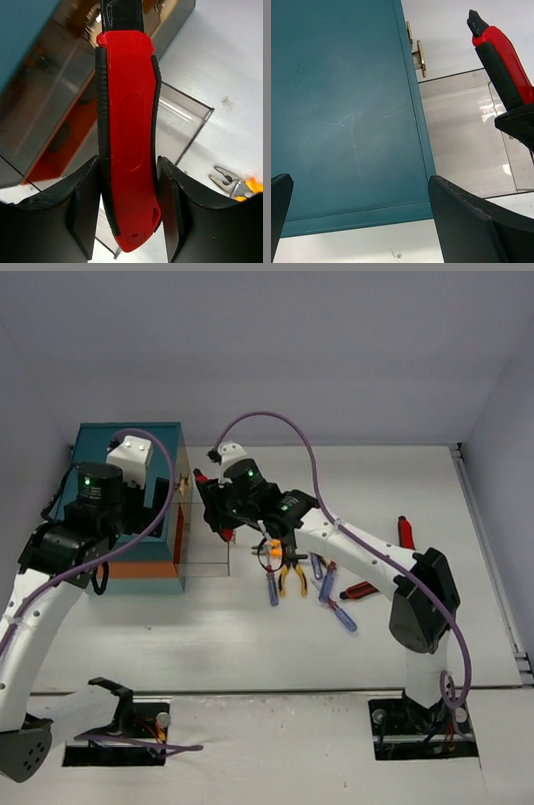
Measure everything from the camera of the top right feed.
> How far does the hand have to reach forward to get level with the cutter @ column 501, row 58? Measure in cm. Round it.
10 cm.
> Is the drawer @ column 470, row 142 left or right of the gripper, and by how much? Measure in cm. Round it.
Right: 18 cm.
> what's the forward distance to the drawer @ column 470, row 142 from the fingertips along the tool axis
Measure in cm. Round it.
20 cm.
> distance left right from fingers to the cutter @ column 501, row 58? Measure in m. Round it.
Right: 0.11 m.
